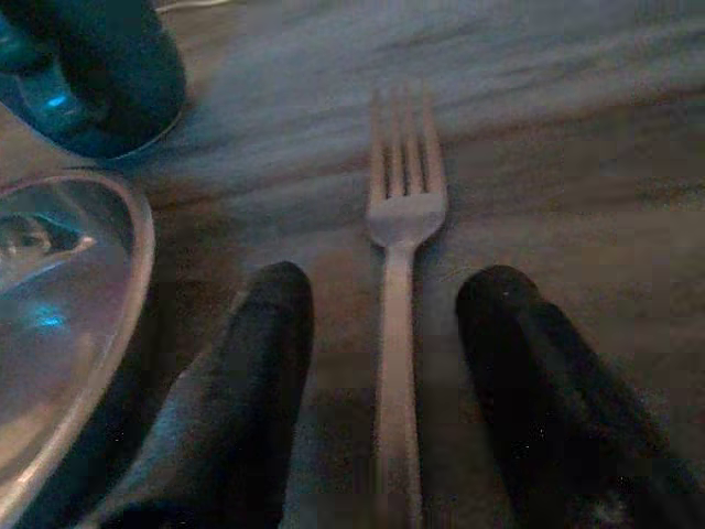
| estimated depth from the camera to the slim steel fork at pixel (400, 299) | 10 centimetres |
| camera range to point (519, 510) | 8 centimetres |
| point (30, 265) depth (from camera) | 15 centimetres |
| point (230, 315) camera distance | 9 centimetres |
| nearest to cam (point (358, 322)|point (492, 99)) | point (358, 322) |
